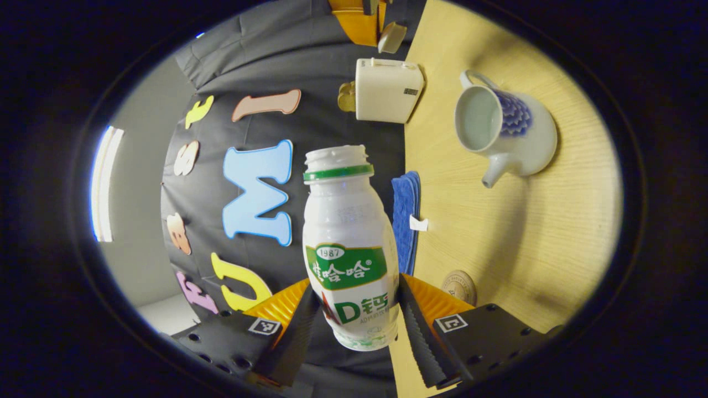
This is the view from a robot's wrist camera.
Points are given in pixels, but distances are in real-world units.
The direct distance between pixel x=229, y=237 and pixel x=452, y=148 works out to 73.8 centimeters.
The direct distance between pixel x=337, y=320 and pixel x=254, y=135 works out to 65.0 centimeters.
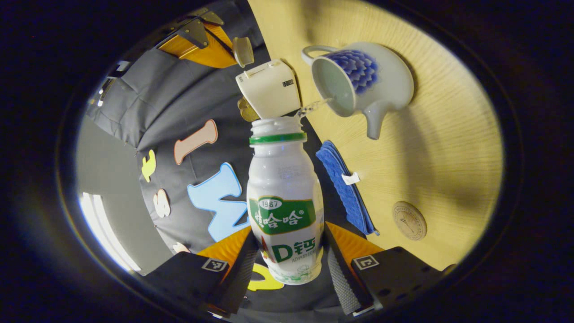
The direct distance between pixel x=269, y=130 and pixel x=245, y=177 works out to 47.3 centimeters.
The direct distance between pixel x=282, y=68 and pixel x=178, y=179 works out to 70.8 centimeters.
